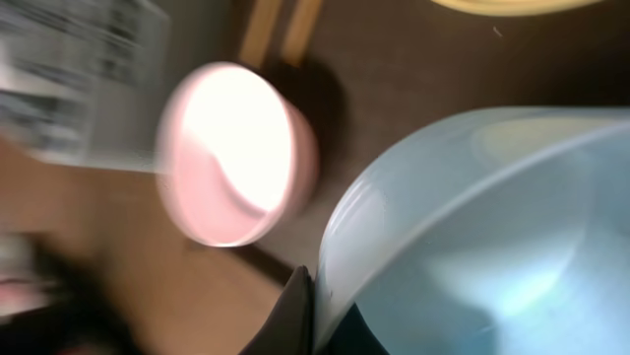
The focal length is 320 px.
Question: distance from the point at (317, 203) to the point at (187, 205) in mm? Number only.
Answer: 102

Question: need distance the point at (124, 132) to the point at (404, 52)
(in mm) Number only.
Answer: 216

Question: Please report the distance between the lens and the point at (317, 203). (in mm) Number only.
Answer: 237

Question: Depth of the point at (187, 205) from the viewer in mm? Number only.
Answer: 250

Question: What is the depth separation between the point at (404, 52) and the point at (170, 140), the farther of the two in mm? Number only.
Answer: 52

